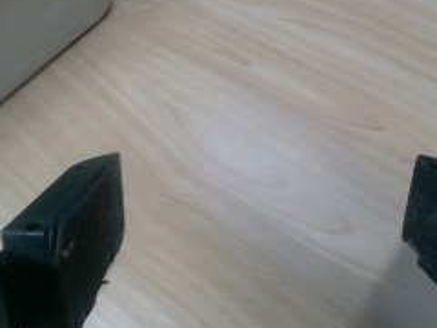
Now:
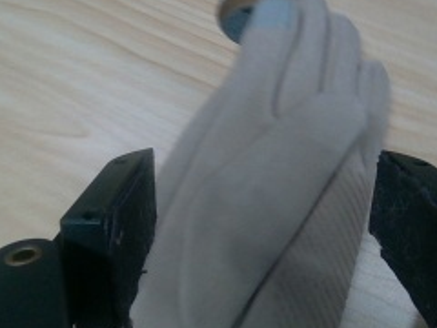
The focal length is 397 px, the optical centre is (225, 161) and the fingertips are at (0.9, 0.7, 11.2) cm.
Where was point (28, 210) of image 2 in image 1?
[342, 178]
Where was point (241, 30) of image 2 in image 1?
out of view
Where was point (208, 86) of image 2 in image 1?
out of view
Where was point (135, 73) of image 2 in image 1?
[417, 85]
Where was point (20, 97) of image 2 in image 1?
[325, 95]
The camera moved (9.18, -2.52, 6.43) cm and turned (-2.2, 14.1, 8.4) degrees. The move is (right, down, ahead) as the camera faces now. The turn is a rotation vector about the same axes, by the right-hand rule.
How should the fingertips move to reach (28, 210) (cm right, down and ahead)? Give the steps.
Same point in image 1: (342, 178)
Lens distortion: small
Without the rotation = (342, 178) rotated by (2.2, -14.1, -8.4) degrees = (241, 153)
Shift in x = 241 - 28 = 213 px
Pixels from centre = 241 - 225 = 16 px
Depth = (focal length * move right - pixels from centre * move ahead) / shift = (397 * 9.18 - 16 * 6.43) / 213 = (3644.46 - 102.88) / 213 = 3541.58 / 213 = 16.6 cm
Right of the camera = (x - centre x) * depth / focal length = (28 - 225) * 16.6 / 397 = -8.2 cm
Down from the camera = (y - centre y) * depth / focal length = (210 - 161) * 16.6 / 397 = 2.0 cm
From the fingertips = (right, down, depth) - fingertips = (-8.2, 2.0, 16.6) - (0.9, 0.7, 11.2) = (-9.1, 1.3, 5.4) cm
Between the fingers? no
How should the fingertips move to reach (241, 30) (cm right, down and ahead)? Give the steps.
Same point in image 1: out of view, so can't triangulate
Estimated depth ≈ 20.7 cm
Right of the camera = (x - centre x) * depth / focal length = (241 - 225) * 20.7 / 397 = 0.8 cm
Down from the camera = (y - centre y) * depth / focal length = (30 - 161) * 20.7 / 397 = -6.8 cm
From the fingertips = (right, down, depth) - fingertips = (0.8, -6.8, 20.7) - (0.9, 0.7, 11.2) = (-0.1, -7.5, 9.5) cm
Between the fingers? no
